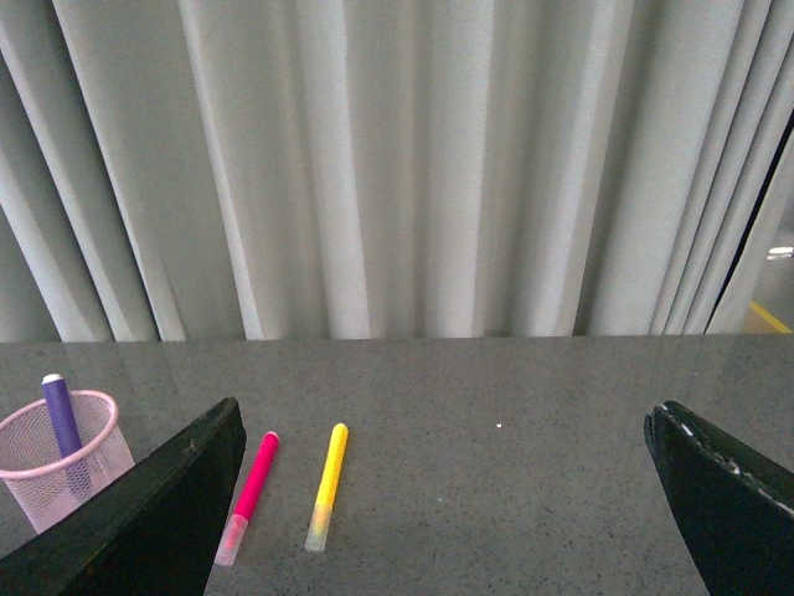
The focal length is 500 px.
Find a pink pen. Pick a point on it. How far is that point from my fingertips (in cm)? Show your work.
Where the fingertips would meet: at (436, 415), depth ≈ 10.0 cm
Pink pen: at (251, 491), depth ≈ 42.3 cm
Ahead = object depth - fingertip depth = 42.3 - 10.0 = 32.3 cm
Right of the fingertips ≈ -13.4 cm
Down from the fingertips ≈ 13.8 cm
Straight-line distance = sqrt(ahead^2 + right^2 + down^2) = sqrt(32.3^2 + (-13.4)^2 + 13.8^2) = 37.6 cm
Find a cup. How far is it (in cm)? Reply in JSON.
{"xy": [50, 478], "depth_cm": 34.7}
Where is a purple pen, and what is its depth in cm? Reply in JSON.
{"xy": [57, 417], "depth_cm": 39.0}
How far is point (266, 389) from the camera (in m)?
0.571
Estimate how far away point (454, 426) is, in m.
0.507
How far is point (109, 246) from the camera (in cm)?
59.2
